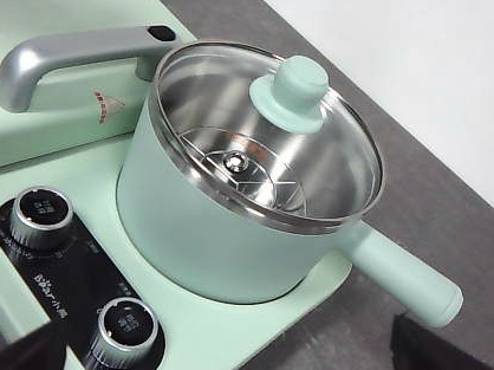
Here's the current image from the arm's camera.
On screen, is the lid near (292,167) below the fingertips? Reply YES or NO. NO
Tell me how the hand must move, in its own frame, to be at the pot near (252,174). right: 1.6 cm, then down: 4.4 cm, then forward: 26.1 cm
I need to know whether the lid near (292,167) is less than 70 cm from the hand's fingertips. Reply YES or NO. YES
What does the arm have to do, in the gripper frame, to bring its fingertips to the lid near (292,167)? right: 4.6 cm, then down: 4.1 cm, then forward: 26.7 cm
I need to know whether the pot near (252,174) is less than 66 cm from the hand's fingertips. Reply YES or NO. YES
